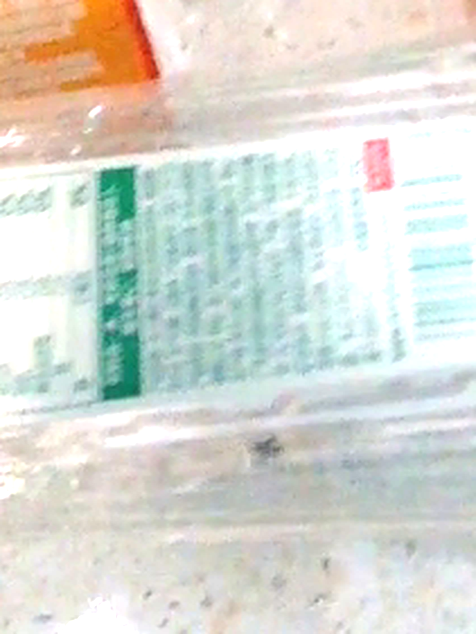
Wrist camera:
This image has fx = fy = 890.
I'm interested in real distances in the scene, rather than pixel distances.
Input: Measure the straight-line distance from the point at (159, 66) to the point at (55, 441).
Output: 6.1 cm
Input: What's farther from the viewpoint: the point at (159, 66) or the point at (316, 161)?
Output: the point at (159, 66)
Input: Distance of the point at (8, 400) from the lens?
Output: 10.2 cm
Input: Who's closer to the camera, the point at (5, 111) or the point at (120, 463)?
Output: the point at (120, 463)
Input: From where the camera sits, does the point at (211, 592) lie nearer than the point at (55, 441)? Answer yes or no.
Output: no
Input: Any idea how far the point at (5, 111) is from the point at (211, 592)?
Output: 8.5 cm
